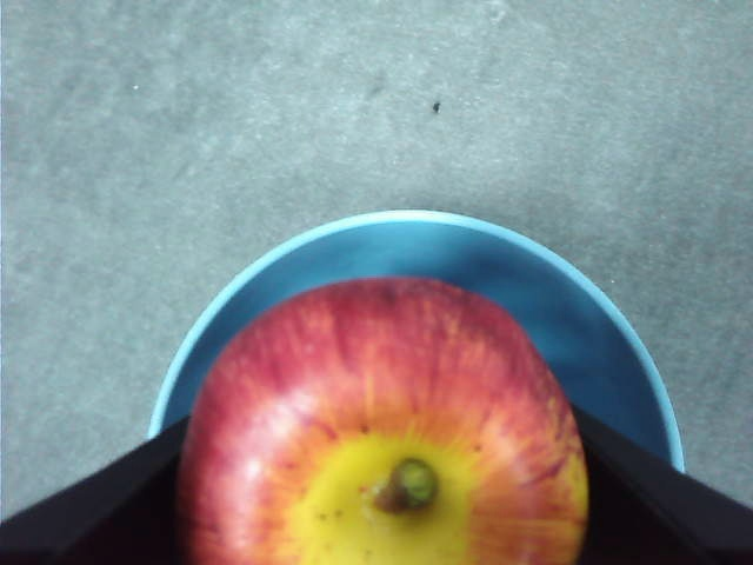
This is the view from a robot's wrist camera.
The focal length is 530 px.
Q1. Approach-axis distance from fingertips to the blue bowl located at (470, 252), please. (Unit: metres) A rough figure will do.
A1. Approx. 0.03 metres

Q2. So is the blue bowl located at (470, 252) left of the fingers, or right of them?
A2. Right

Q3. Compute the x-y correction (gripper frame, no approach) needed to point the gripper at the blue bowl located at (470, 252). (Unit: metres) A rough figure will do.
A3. Right 0.02 metres / up 0.03 metres

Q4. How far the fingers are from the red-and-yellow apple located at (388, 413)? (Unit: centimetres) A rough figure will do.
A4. Approx. 5 centimetres

